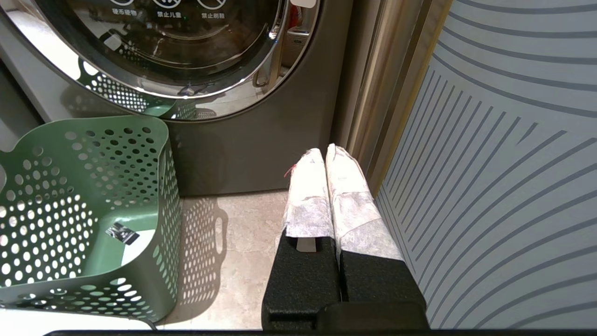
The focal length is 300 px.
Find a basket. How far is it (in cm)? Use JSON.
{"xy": [84, 210], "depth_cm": 74.1}
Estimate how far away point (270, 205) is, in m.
0.895
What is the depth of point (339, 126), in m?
0.792
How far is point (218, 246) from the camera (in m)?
0.792
